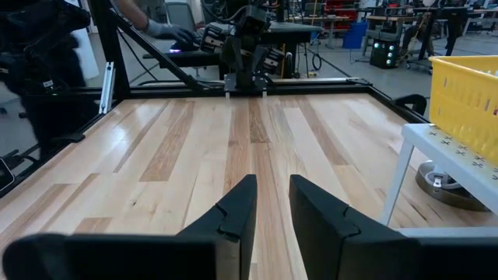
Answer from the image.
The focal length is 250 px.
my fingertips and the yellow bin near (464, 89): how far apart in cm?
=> It's 18.1 centimetres.
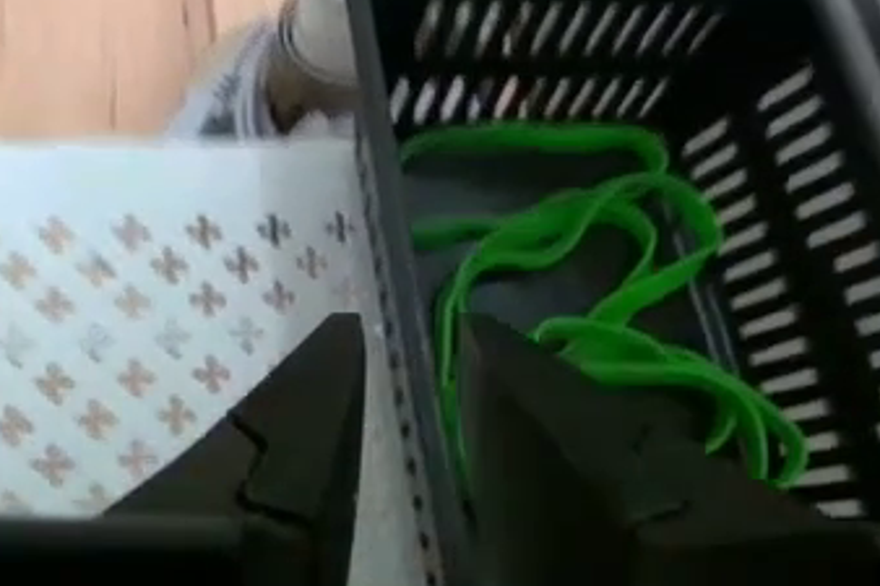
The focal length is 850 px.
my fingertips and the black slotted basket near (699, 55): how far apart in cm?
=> It's 12.4 centimetres.
